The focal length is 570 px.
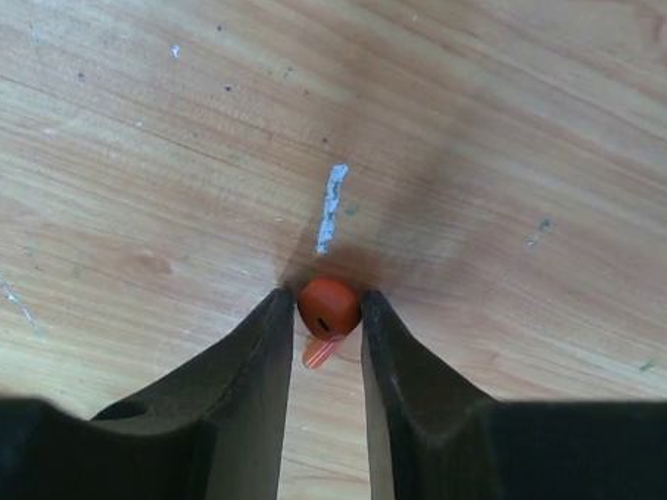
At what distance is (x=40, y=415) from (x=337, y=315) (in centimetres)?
11.0

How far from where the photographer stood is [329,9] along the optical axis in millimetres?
104

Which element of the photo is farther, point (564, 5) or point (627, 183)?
point (627, 183)

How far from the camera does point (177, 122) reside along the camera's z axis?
0.120m

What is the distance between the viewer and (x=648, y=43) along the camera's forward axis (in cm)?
10.6

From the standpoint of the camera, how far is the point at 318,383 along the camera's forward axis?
0.573 feet

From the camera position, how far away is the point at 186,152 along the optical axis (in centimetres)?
12.5

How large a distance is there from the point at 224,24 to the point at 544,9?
0.060 m

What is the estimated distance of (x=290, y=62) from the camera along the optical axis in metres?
0.111

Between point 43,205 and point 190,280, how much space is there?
1.52 inches

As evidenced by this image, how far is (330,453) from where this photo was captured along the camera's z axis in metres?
0.199

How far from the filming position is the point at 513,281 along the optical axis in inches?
5.77

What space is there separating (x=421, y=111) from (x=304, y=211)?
0.118 feet

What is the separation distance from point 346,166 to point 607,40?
0.189 feet

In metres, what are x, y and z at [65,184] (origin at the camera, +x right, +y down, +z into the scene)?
(-0.061, -0.015, 0.131)

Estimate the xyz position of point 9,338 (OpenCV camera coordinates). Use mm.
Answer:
(-92, 25, 166)

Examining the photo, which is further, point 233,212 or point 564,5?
point 233,212

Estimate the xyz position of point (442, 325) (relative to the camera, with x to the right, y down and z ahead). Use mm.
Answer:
(30, 21, 157)

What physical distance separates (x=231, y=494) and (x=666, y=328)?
0.133 meters

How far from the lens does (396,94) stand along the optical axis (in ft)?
0.377

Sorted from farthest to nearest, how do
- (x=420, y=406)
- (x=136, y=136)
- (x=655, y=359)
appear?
(x=655, y=359)
(x=136, y=136)
(x=420, y=406)

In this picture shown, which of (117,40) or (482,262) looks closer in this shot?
(117,40)

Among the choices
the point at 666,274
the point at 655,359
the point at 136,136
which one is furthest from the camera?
the point at 655,359
